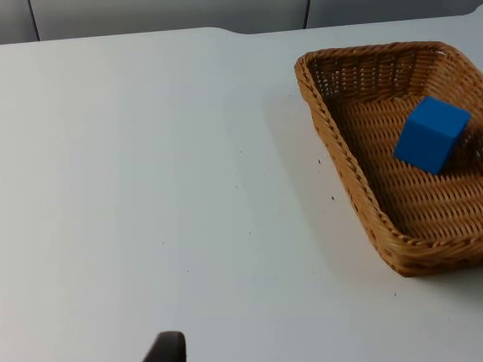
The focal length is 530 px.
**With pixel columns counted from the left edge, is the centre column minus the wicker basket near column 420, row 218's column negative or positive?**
negative

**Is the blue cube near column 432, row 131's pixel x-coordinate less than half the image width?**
no

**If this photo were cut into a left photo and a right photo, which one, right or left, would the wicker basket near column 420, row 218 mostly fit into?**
right

